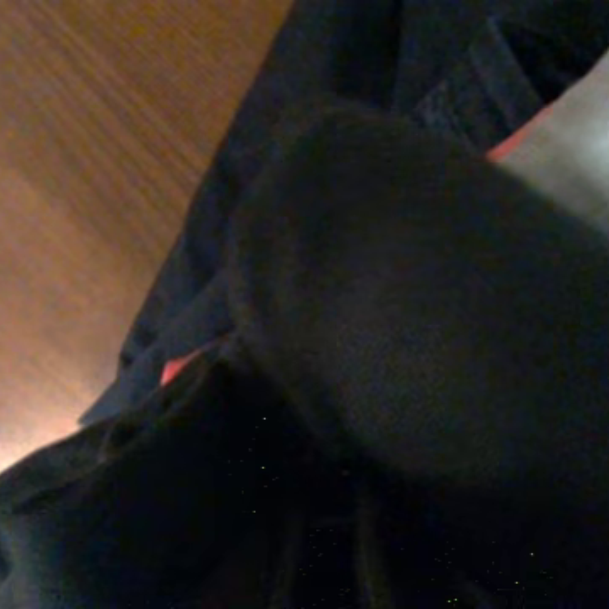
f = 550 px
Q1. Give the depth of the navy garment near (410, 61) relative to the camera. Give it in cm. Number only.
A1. 19.7

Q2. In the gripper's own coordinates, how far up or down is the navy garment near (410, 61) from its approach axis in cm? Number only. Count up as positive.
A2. +6.4

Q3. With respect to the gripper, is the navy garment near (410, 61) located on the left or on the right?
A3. right

